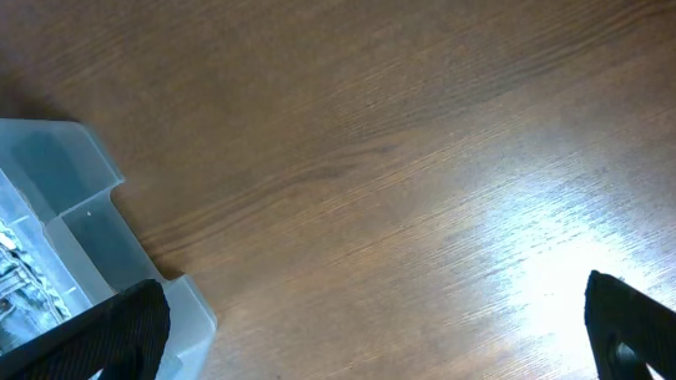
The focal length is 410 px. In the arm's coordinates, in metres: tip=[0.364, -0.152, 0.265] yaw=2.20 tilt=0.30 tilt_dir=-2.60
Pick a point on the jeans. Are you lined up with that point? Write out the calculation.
Jeans: pixel (15, 309)
Spot straight below the gripper: (352, 153)
Offset right in the picture ~ -0.236 m
Offset up in the picture ~ -0.100 m
Picture right, in the arm's axes = (cos(yaw), sin(yaw)) = (cos(2.20), sin(2.20)) = (-0.589, 0.808)
Picture up, in the arm's axes = (-sin(yaw), cos(yaw)) = (-0.808, -0.589)
Move = offset right * picture right + offset up * picture up = -0.236 * (-0.589, 0.808) + (-0.100) * (-0.808, -0.589) = (0.220, -0.132) m
Goal = tip + move = (0.364, -0.152) + (0.220, -0.132) = (0.584, -0.284) m
Length of the move = sqrt(0.220**2 + (-0.132)**2) = 0.257 m
Lined up (within 0.02 m)? 0.257 >= 0.02, so no
